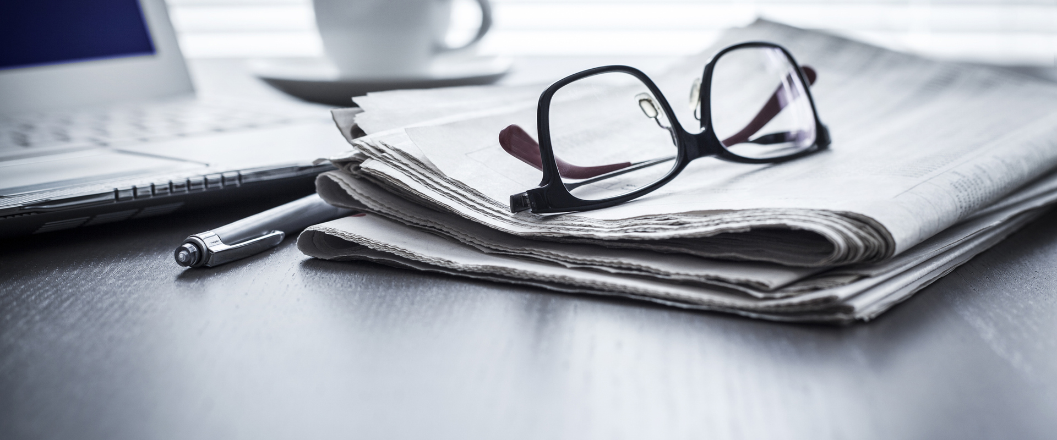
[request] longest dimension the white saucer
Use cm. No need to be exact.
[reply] 15
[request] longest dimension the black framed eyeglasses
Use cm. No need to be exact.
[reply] 12
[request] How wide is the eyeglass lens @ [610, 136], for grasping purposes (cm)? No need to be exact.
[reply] 5
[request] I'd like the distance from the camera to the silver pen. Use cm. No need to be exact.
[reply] 25
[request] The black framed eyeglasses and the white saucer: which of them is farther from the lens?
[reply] white saucer
